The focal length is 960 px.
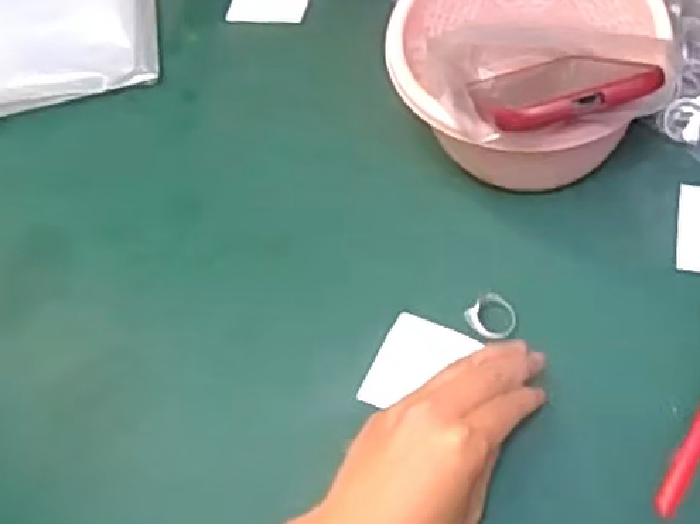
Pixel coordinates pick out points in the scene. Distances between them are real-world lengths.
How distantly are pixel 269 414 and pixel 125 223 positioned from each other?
0.148m

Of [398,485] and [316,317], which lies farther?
[316,317]

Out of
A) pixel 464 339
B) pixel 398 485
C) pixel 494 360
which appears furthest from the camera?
pixel 464 339

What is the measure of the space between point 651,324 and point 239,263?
22.9cm

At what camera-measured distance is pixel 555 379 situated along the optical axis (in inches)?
19.37

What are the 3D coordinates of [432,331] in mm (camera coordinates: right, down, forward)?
(44, 37, 514)

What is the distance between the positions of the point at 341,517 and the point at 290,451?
9.4 centimetres

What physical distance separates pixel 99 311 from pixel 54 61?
0.191m

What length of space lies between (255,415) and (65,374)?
0.343ft

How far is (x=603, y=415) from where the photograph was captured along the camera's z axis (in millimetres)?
478

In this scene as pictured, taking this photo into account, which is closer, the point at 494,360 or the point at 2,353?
the point at 494,360

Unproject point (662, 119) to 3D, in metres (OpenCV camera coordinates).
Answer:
(0.184, -0.084, 0.545)

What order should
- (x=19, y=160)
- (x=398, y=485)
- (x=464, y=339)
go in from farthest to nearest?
(x=19, y=160)
(x=464, y=339)
(x=398, y=485)

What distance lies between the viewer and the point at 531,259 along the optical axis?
0.526 metres

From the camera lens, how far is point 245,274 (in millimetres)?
548

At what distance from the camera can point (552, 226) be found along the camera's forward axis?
1.752ft

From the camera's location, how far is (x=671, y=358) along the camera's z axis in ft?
1.590

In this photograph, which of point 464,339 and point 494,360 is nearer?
point 494,360

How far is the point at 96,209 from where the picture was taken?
1.914 ft

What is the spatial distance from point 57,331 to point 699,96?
38.7 cm

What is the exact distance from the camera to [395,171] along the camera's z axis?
0.560m

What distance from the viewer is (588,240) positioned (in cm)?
52.8

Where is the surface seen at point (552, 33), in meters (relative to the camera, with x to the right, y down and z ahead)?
(0.124, -0.141, 0.571)
